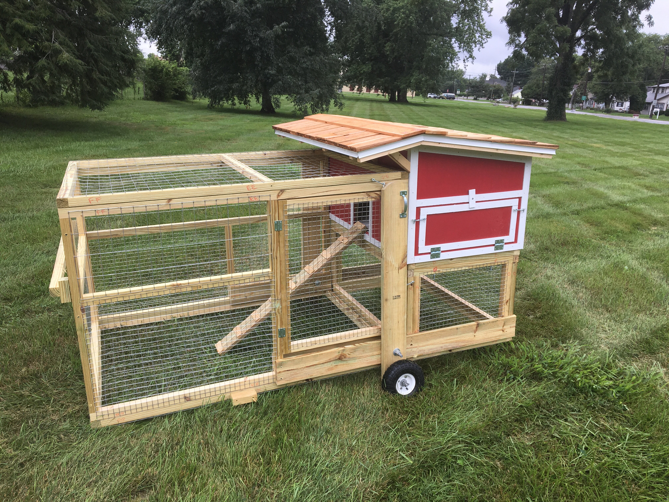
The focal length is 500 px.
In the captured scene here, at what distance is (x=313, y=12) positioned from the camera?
21812mm

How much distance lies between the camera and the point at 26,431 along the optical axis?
3.35 metres

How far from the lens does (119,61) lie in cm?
1448

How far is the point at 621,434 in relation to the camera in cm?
343

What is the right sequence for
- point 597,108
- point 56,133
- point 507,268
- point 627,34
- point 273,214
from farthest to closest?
point 597,108, point 627,34, point 56,133, point 507,268, point 273,214

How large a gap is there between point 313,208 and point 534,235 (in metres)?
4.36

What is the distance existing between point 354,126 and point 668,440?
331 cm

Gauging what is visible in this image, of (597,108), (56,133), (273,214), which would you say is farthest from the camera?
(597,108)

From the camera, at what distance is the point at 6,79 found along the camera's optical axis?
13.0m

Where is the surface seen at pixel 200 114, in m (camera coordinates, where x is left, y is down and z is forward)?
(5.66, -5.77, 20.97)

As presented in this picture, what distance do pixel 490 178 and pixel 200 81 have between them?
21.5 metres

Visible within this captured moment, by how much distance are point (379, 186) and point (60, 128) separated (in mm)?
13713

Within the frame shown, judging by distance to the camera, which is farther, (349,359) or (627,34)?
(627,34)

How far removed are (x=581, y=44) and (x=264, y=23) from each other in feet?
60.5

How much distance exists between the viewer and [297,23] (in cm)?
2228

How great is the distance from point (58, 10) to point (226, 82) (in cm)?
929

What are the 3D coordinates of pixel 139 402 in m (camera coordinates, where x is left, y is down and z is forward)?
(1.35, 1.05, 3.44)

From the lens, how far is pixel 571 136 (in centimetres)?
2070

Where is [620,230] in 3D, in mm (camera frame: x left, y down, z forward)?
(-4604, -324, 7961)

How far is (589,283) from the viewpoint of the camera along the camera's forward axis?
5910 mm

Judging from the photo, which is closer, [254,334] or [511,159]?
[511,159]

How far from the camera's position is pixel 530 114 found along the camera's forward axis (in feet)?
121

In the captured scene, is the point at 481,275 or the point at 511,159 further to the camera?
the point at 481,275
